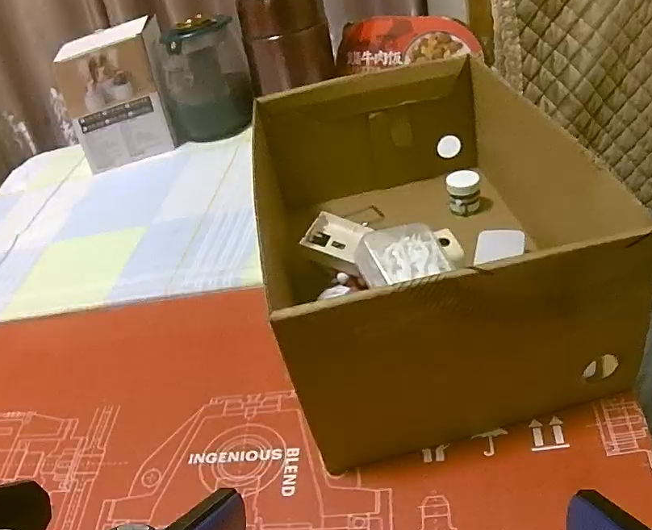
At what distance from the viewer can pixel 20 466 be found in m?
0.422

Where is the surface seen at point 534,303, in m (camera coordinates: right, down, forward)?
(0.109, 0.019, 0.302)

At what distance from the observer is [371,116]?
57.9 centimetres

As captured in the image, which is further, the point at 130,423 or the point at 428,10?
the point at 428,10

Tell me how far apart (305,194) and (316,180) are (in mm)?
20

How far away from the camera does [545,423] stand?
13.99 inches

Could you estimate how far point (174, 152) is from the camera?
0.836m

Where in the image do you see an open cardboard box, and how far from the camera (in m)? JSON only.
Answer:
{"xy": [466, 353], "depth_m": 0.315}

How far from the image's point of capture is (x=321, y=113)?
57.4 cm

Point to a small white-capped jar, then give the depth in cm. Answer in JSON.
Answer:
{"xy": [463, 192], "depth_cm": 54.4}

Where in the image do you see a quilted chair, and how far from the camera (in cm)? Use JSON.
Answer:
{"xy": [643, 63], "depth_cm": 74.2}

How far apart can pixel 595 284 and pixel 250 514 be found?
0.245 meters

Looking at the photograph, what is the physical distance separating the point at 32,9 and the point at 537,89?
5.037 feet

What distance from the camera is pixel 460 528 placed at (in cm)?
31.1

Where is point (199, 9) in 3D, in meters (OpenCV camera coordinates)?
(-0.380, -0.748, 1.625)

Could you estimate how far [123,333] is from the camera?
0.530m

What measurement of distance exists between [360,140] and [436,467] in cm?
35.1

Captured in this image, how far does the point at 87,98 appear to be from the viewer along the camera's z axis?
77.5 cm

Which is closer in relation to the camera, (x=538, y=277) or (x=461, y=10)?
(x=538, y=277)

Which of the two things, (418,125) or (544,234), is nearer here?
(544,234)

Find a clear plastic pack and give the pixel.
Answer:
(401, 256)
